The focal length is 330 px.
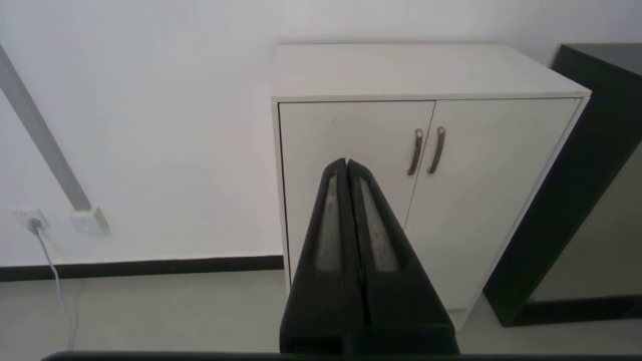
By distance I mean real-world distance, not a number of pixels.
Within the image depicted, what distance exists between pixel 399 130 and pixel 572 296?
79.9cm

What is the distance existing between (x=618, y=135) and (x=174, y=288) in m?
1.181

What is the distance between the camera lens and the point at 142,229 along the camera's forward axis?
95.1 cm

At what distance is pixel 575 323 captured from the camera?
3.354ft

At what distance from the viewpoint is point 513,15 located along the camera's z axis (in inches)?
26.57

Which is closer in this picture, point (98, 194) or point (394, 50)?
point (394, 50)

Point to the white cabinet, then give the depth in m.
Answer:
[421,191], 0.596 m

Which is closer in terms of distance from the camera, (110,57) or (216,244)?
(110,57)

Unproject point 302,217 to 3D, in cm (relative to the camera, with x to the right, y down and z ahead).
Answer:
(-3.1, 5.8, 59.2)

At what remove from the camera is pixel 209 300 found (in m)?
1.016

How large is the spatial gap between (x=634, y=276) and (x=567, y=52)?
2.133 feet

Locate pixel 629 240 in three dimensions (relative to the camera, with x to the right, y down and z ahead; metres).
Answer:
(0.724, 0.129, 0.758)

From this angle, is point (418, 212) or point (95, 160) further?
point (95, 160)

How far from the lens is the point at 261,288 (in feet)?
3.432

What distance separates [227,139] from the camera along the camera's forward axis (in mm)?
792

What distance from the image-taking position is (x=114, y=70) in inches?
26.53

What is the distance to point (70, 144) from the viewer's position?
2.512 ft

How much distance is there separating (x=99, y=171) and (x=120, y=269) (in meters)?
0.378
